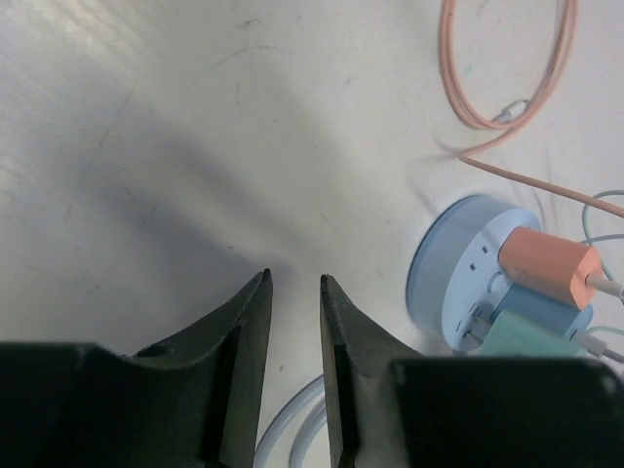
Operator: Depth to pixel (317,403), please. Give it in centimetres. A rough figure will do.
Robot: 23cm
Operator: Depth to the hub seen at (458,263), please. Give it in centimetres. A rough figure will do.
Robot: 22cm
Operator: Depth to pixel (174,49), please. Give it in centimetres. A rough figure will do.
Robot: 13cm
Operator: Depth to pixel (554,307), please. Give it in centimetres. A rough figure will do.
Robot: 22cm
Operator: Depth to pixel (289,183), please. Give it in centimetres. A rough figure will do.
Robot: 17cm
Operator: Depth to pixel (20,137), please. Give it in centimetres. A rough figure will do.
Robot: 11cm
Operator: How far does the camera sit from pixel (596,325) in centimetres? A rough figure will do.
Robot: 47cm
Operator: Is the gap between the camera and pixel (150,45) smaller than 10cm? (yes/no)
Robot: No
